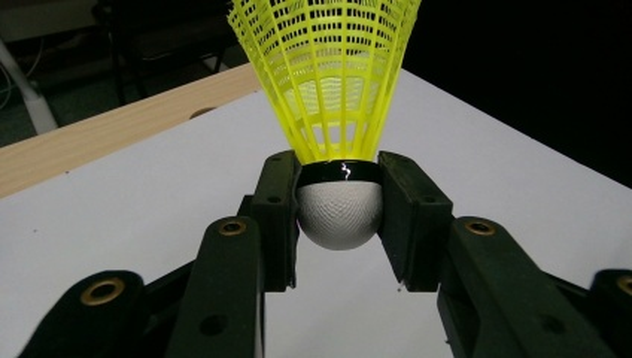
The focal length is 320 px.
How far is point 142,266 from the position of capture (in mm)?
224

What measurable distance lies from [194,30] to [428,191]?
1.09 m

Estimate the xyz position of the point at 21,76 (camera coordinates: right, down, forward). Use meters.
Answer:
(-1.124, -0.389, 1.230)

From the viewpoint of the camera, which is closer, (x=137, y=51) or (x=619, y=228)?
(x=619, y=228)

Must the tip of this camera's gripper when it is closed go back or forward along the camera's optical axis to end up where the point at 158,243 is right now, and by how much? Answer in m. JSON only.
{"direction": "forward", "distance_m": 0.125}

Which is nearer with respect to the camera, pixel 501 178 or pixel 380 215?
pixel 380 215

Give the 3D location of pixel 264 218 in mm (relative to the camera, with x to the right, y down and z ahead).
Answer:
(-11, 9, 73)

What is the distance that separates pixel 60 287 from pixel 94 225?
0.05 m

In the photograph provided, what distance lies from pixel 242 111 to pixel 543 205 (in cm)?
31.1

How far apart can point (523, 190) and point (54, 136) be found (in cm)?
47.5

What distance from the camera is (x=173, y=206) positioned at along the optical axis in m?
0.26

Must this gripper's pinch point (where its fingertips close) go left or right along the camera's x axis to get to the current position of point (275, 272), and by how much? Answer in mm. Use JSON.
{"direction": "left", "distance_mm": 20}

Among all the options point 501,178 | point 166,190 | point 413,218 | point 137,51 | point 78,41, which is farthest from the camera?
point 78,41

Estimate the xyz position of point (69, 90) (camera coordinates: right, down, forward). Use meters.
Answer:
(-1.066, -0.383, 1.391)

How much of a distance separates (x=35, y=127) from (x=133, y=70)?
620 millimetres

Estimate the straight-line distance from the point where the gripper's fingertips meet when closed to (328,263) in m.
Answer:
0.14

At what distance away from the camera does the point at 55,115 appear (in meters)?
1.27

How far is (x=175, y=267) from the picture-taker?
8.87 inches

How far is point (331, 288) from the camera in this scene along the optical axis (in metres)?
0.23

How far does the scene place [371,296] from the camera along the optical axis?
0.22 meters

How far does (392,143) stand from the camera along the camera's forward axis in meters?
0.34

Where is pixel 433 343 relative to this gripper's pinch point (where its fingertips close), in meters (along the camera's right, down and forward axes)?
(0.065, 0.099, 0.093)

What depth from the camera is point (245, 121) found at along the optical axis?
0.34 metres

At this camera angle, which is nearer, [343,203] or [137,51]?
[343,203]

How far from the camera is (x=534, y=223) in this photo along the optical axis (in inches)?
11.04

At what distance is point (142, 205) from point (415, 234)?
0.25 metres

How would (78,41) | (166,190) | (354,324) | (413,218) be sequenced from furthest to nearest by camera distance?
(78,41)
(166,190)
(354,324)
(413,218)
